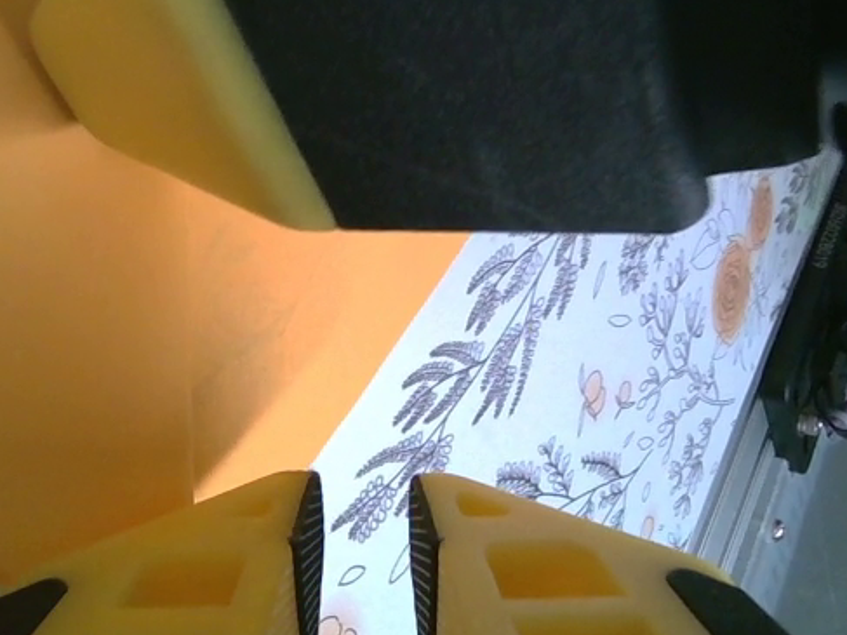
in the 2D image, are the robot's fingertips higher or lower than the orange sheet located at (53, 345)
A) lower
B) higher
A
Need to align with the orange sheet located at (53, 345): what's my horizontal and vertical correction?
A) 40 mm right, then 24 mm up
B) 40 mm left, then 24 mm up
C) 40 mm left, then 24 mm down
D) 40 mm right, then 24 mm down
B
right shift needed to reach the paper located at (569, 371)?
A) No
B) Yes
B
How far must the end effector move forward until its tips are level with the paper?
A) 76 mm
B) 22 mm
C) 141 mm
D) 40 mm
A
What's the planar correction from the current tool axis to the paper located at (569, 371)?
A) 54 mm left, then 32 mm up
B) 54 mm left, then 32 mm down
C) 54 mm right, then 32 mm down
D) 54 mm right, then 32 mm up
C
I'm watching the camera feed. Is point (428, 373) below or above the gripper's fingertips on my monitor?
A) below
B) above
B
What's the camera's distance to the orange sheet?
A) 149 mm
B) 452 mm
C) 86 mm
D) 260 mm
C
